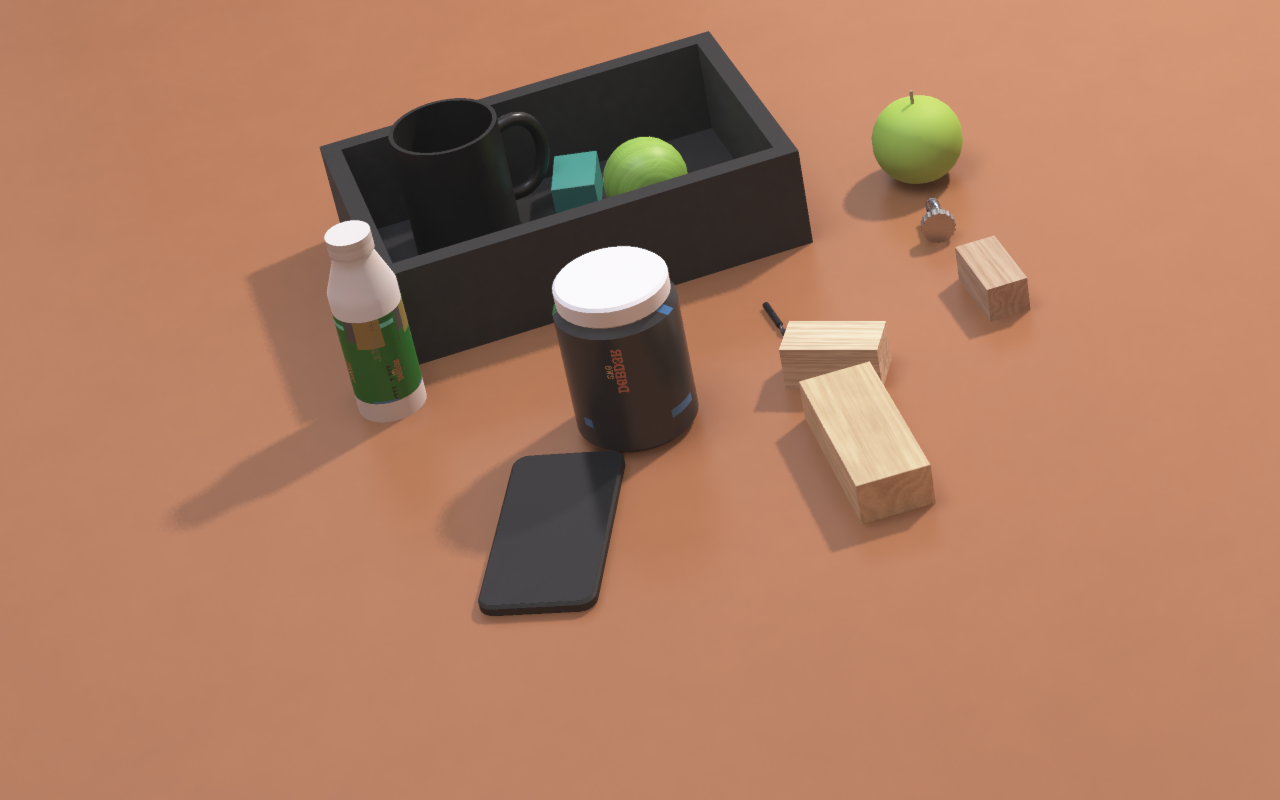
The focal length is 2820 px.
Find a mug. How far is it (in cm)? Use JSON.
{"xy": [460, 170], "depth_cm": 195.6}
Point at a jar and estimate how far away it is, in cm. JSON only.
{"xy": [624, 349], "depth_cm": 174.4}
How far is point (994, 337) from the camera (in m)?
1.833
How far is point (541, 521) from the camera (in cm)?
174.0
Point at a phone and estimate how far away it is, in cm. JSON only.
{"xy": [553, 534], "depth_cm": 172.8}
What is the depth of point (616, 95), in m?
2.071
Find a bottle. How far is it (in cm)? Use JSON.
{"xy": [372, 326], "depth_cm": 182.8}
